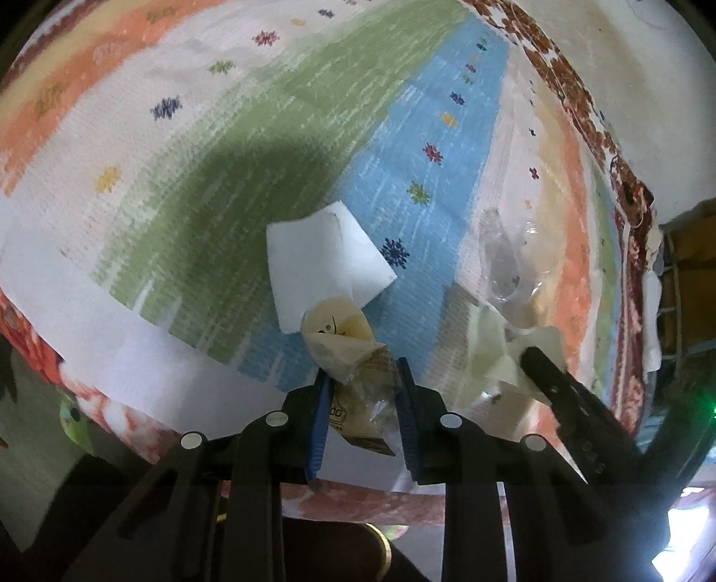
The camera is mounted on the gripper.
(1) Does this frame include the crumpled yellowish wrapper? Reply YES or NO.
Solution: YES
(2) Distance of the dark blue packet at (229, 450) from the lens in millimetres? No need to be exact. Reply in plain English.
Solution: I can't find the dark blue packet in this picture.
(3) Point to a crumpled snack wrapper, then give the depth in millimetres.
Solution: (359, 400), 108 mm
